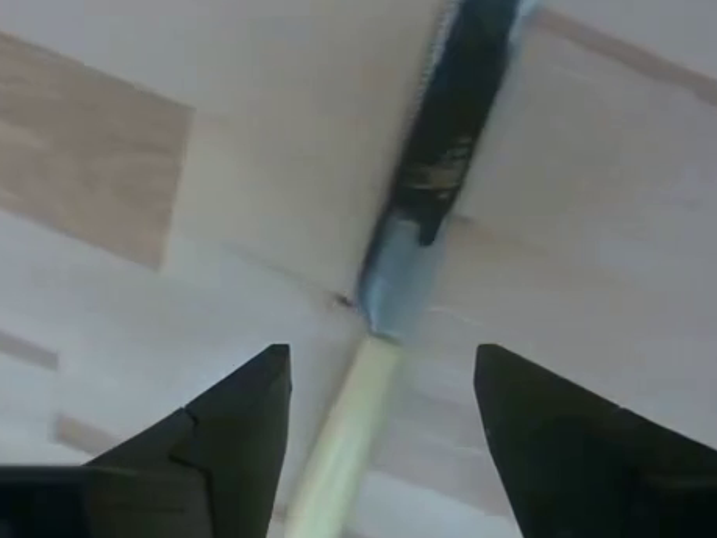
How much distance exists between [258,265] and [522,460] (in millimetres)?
78

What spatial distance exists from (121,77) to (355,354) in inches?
3.56

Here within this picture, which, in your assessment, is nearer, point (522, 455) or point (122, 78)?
point (522, 455)

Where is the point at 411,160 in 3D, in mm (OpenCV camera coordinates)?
(11, -24, 113)

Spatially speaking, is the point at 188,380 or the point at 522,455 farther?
the point at 188,380

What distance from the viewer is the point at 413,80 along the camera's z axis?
0.350 ft

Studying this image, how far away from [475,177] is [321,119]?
37 mm

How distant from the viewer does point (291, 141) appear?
0.116 meters

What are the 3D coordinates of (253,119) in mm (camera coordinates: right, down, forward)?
(-24, -34, 114)

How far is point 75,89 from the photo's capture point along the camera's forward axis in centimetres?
11.6

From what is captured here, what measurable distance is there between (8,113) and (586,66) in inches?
5.19

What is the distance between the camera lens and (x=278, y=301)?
13.7cm

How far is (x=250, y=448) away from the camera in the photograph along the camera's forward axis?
2.85 inches

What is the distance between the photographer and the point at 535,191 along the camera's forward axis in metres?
0.115

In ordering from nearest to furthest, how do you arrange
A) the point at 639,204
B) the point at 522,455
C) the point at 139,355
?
the point at 522,455, the point at 639,204, the point at 139,355

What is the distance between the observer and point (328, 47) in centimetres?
10.5

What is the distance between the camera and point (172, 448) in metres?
0.061

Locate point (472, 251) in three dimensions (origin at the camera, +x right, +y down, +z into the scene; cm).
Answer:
(2.7, -0.4, 12.3)

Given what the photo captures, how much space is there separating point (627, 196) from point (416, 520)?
125 millimetres

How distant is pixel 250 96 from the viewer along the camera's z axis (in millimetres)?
112

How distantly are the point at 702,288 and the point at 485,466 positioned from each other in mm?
79

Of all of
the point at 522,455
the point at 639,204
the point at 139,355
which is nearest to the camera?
the point at 522,455

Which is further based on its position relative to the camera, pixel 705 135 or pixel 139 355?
pixel 139 355
